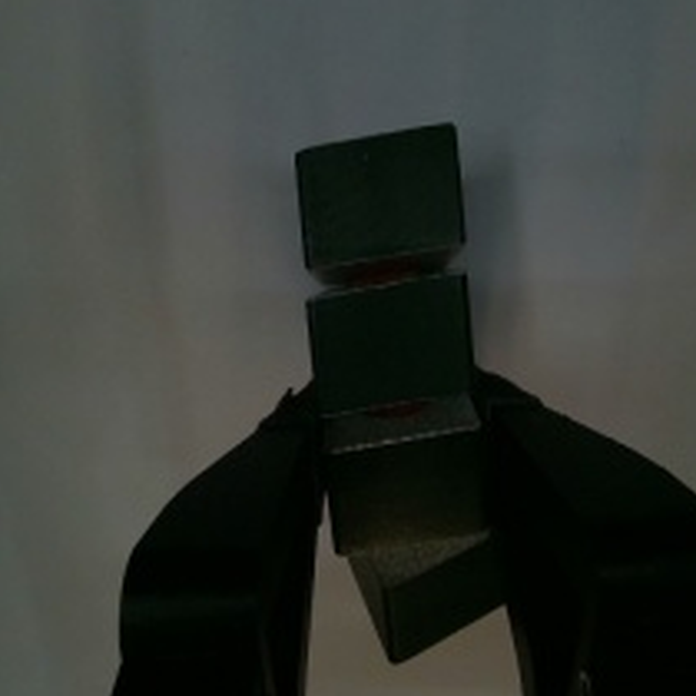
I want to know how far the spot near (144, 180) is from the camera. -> 167 millimetres
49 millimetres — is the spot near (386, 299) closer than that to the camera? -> nope
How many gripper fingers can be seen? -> Two gripper fingers can be seen.
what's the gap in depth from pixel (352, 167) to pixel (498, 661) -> 75 millimetres
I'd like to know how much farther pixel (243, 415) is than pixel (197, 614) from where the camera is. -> 107 millimetres
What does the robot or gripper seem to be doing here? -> Gripping or stacking blocks
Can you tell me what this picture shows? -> In a dimly lit view, a dark gripper's two fingers are around a crooked column of dark green blocks in front of a plain, pale background.
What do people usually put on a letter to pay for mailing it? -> A postage stamp
